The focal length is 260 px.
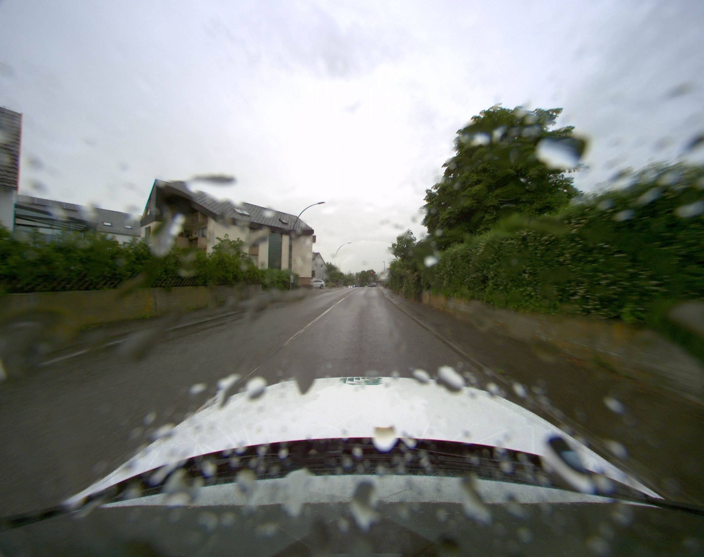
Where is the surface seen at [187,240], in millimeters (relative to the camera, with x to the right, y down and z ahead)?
(-18125, -3846, 28118)

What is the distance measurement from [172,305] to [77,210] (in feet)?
132

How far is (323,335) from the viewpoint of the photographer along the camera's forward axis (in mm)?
7350

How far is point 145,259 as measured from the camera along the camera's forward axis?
385 inches

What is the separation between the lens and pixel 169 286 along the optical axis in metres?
10.4

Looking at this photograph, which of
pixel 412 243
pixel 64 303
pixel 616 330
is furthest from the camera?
pixel 412 243

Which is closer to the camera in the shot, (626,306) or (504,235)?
(626,306)

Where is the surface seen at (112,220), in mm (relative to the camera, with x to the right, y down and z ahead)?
(-34420, -7828, 37159)

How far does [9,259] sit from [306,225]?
113 feet

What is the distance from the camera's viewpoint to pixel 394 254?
61.8 feet

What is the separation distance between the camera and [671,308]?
3210mm

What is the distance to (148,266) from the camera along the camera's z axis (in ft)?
31.8

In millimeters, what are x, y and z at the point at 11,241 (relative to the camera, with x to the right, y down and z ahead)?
(-8487, -864, 6478)

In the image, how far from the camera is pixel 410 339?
21.6 feet

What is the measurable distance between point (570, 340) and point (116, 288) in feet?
39.6

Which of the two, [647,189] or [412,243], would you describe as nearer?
[647,189]

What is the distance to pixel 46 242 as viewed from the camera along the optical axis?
648 cm

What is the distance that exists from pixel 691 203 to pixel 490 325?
209 inches

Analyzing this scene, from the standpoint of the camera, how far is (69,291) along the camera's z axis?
6.97 metres

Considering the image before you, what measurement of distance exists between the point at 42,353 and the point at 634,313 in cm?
1050

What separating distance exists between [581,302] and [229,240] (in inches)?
1057

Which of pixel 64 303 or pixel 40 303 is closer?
pixel 40 303

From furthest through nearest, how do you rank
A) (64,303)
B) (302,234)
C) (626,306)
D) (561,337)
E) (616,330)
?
(302,234) > (64,303) > (561,337) > (616,330) > (626,306)
